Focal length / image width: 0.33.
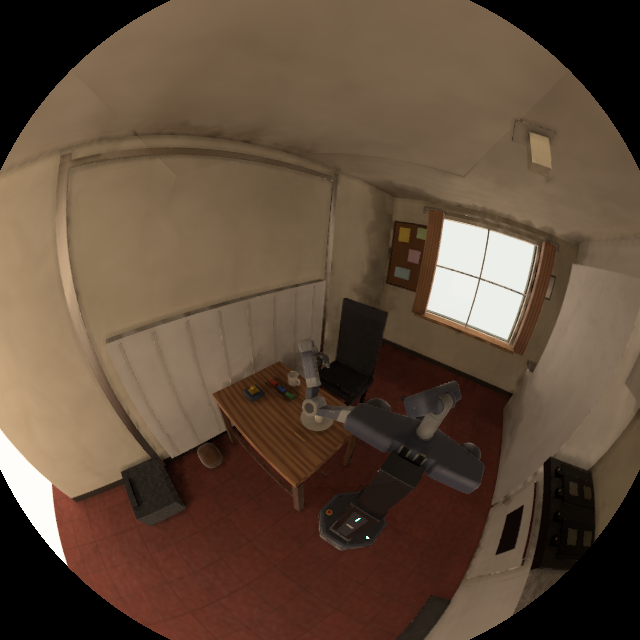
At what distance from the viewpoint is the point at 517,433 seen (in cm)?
145.7

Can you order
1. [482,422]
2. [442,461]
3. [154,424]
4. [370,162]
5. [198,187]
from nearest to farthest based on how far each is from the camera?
[442,461]
[198,187]
[154,424]
[370,162]
[482,422]

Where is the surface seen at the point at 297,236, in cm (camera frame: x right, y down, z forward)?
(-21.0, -78.0, 187.6)

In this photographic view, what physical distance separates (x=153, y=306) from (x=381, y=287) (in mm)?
3441

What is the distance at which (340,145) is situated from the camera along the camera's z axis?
1.207 meters

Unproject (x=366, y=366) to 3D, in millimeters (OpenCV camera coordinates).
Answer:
(502, 502, 2222)

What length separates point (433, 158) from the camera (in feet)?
3.583

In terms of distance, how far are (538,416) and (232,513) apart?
3058 millimetres

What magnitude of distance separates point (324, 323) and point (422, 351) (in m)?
2.068

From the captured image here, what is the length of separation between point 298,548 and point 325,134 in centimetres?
301.5

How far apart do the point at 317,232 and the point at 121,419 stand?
8.155 ft

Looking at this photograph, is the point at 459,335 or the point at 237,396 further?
the point at 459,335

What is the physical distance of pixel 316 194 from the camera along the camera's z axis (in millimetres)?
1844

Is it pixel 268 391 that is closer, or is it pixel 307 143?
pixel 307 143

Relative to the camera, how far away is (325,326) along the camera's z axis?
2733 millimetres

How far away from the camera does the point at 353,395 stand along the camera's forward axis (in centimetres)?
201.1

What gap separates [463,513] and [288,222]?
3240mm

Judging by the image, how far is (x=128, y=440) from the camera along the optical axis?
3.505ft

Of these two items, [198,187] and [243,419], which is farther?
[243,419]

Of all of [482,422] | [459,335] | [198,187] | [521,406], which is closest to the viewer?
[198,187]

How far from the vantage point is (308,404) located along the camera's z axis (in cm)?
94.1

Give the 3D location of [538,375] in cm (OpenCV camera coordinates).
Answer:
(266.2, 67.6, 154.2)

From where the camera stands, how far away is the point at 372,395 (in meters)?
2.714
